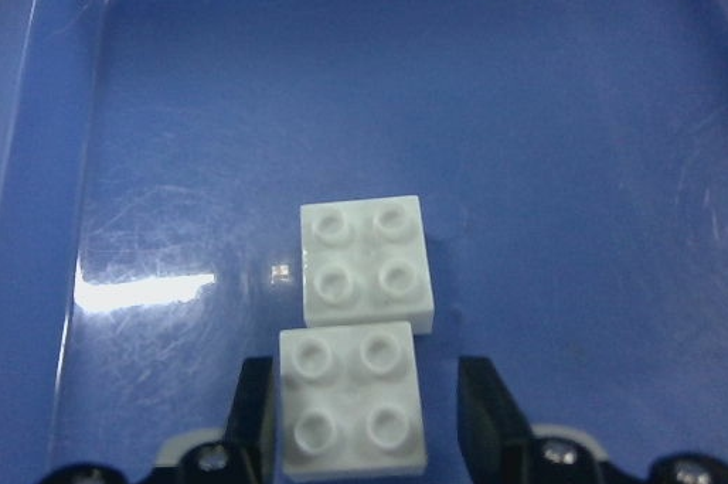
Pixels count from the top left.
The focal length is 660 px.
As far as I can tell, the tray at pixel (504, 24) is 22.9 centimetres from the camera.
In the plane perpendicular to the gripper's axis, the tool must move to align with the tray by 5.3 centimetres right and 9.6 centimetres up.
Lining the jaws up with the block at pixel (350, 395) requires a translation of 0.4 centimetres left and 0.5 centimetres up.
